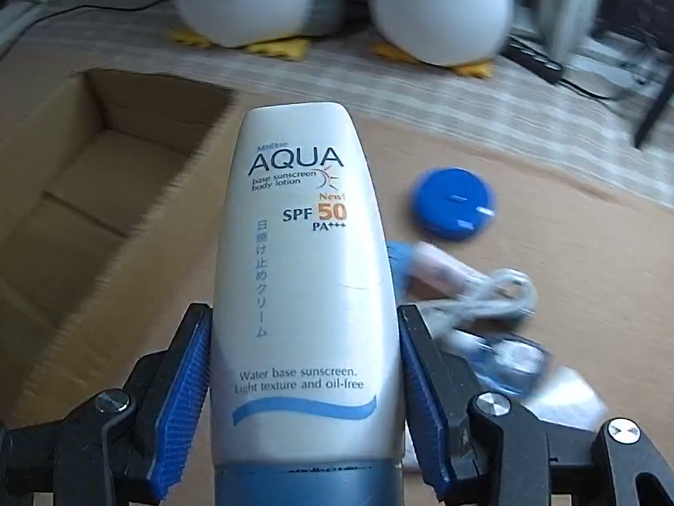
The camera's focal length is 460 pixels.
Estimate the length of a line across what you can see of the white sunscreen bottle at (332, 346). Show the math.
Real span ~ 4.3 cm
Edge pixels: (212, 348), (399, 346)
Span in pixels = sqrt((399 - 212)**2 + (348 - 346)**2) = 187 px
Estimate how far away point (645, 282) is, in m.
0.223
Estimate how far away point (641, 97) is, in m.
0.329
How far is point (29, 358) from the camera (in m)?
0.232
